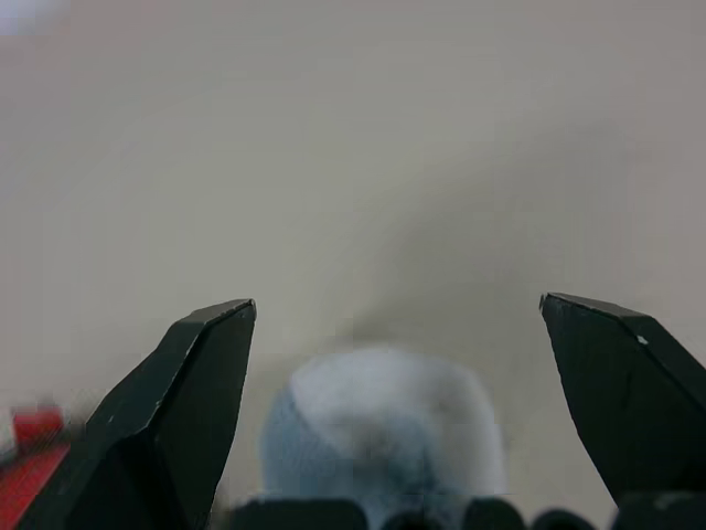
Q: Estimate how far the surface at 666,351 lies from the surface at 138,389 in the physical scene. Roughly is fine.
A: That's roughly 8cm.
Q: What depth would a depth sensor at the camera report for the surface at 631,416? Roughly is fine.
A: 7cm.
Q: How far away from the viewer does the surface at 138,389 sit? Roughly is fine.
A: Close to 6cm.
Q: Report the depth value at the surface at 666,351. Roughly is fine.
A: About 7cm from the camera.
Q: Find the depth of the surface at 622,338. Roughly is fine.
A: Estimated at 8cm.
Q: Along the viewing direction, how far away is the surface at 664,417? Roughly is fine.
A: The depth is 7cm.
Q: Need depth of the surface at 691,372 from the camera. Roughly is fine.
A: Its depth is about 7cm.
Q: From this vantage point, how far off is the surface at 648,330? Roughly is fine.
A: About 7cm.
